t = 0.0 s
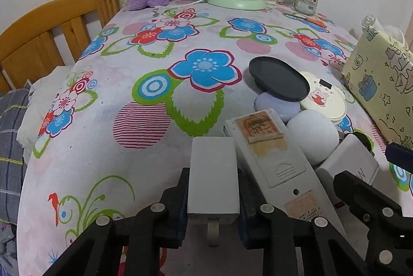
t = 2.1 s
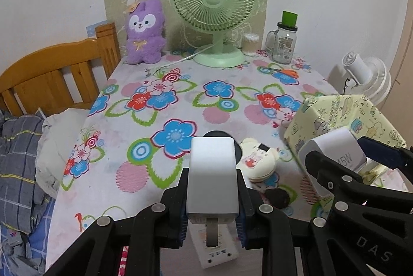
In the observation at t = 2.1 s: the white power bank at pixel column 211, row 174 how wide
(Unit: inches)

Roughly 1.0 inches

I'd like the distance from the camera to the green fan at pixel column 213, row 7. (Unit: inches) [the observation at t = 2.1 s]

Roughly 14.5 inches

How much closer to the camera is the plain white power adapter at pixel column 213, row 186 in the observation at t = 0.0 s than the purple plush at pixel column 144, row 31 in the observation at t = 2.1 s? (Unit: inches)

15.5 inches

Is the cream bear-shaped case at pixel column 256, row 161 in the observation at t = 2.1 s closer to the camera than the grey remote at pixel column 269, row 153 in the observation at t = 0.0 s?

No

